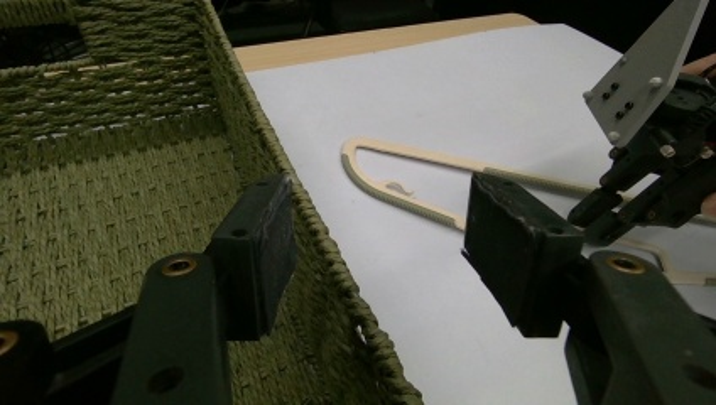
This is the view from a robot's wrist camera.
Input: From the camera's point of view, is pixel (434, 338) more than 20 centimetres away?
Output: yes
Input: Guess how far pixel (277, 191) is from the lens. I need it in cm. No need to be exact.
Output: 10 centimetres
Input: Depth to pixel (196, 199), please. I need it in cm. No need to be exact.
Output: 29 centimetres
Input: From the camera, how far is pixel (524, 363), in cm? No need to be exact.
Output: 24 centimetres
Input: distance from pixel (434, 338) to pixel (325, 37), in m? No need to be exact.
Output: 0.46 metres
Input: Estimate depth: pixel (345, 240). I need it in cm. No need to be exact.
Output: 29 centimetres
